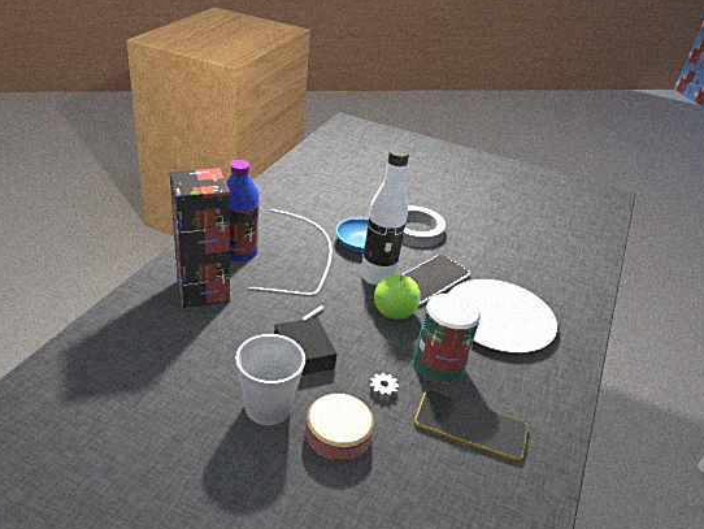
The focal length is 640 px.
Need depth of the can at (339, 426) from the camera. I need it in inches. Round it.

31 in

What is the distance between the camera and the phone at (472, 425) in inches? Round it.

33 in

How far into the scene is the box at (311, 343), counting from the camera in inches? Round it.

35 in

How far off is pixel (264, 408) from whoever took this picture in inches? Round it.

31 in

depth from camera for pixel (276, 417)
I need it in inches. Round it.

31 in

